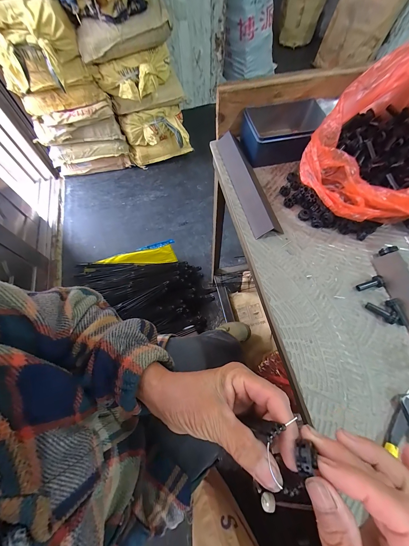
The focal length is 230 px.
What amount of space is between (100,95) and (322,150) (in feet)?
4.82

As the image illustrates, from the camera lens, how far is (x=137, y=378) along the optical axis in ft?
0.71

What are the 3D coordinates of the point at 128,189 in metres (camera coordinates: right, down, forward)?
(-0.539, -0.592, 1.608)

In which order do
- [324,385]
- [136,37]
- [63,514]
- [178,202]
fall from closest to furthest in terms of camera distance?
[63,514] → [324,385] → [136,37] → [178,202]

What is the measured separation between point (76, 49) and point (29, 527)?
1.62 m

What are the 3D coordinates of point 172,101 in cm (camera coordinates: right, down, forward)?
(-19.5, -104.5, 139.4)

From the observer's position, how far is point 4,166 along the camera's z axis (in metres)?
1.60

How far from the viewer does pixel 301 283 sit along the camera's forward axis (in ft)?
1.15

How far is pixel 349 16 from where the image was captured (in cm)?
182.6

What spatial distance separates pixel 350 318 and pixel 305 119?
42.1cm

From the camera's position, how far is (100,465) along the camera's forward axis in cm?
23.5

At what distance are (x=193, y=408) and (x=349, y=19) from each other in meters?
2.97

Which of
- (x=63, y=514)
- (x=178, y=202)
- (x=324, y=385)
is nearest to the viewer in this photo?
(x=63, y=514)

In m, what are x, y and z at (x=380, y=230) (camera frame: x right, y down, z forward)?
(0.302, -0.072, 0.392)

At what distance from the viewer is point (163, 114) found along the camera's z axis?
1.46 metres

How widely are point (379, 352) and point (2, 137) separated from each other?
2.09 meters

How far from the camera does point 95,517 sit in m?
0.23

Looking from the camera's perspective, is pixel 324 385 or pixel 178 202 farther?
pixel 178 202

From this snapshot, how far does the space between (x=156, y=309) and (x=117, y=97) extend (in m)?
1.23

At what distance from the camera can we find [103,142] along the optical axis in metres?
1.50

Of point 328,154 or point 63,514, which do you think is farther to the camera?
point 328,154

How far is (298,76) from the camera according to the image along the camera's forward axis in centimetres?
41.7

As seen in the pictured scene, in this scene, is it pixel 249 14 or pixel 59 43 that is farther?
pixel 249 14
